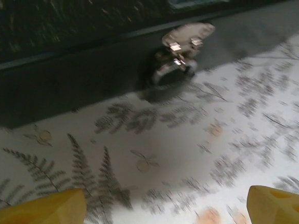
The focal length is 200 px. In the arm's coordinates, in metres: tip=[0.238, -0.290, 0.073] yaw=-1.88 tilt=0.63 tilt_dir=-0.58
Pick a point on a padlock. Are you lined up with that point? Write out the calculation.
Padlock: at (179, 50)
Where the gripper would land, going straight down: (151, 180)
Error right in the image ≈ 0.006 m
Error up in the image ≈ 0.068 m
Image right, in the arm's axes = (cos(yaw), sin(yaw)) = (cos(-1.88), sin(-1.88)) = (-0.304, -0.953)
Image up, in the arm's axes = (-sin(yaw), cos(yaw)) = (0.953, -0.304)
Move = error right × image right + error up × image up = 0.006 × (-0.304, -0.953) + 0.068 × (0.953, -0.304) = (0.063, -0.026) m
New position = tip + move = (0.238, -0.290) + (0.063, -0.026) = (0.301, -0.316) m
Length of the move = √(0.063² + (-0.026)²) = 0.068 m
Lined up (within 0.02 m)? 0.068 ≥ 0.02, so no
